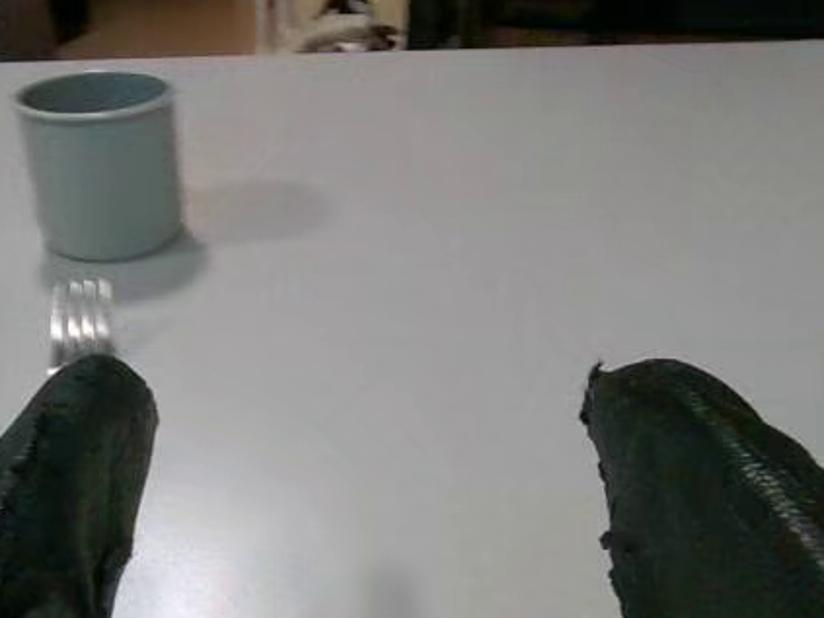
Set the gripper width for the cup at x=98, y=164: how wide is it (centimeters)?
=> 7.1 cm.
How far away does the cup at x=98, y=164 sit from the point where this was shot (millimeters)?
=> 368 mm.
